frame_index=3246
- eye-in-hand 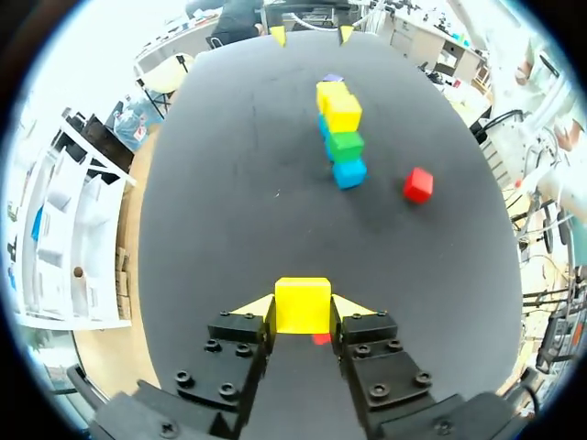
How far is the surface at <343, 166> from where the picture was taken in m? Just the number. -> 0.213
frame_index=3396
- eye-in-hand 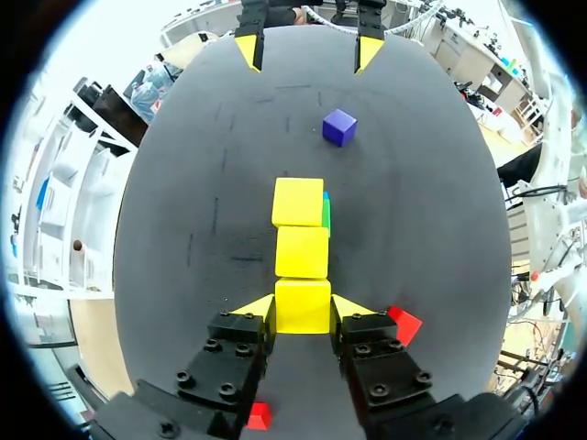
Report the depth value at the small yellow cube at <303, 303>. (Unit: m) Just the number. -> 0.107
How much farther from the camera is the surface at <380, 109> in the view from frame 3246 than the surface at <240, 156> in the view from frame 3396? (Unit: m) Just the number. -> 0.054
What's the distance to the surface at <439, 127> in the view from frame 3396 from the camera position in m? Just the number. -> 0.231
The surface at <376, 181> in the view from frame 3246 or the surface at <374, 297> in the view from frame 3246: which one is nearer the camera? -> surface at <374, 297> in the view from frame 3246
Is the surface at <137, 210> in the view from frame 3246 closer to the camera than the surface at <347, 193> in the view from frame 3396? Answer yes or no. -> No.
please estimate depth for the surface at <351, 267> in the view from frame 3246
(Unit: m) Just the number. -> 0.212
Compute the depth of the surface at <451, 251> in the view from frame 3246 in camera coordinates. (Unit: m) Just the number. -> 0.208
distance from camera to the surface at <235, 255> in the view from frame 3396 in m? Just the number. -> 0.203
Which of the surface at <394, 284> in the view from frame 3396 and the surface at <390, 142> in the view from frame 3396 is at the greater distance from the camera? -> surface at <390, 142> in the view from frame 3396
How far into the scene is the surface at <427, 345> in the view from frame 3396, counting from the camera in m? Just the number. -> 0.165
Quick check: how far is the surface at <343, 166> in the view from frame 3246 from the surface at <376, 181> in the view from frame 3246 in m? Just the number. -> 0.060
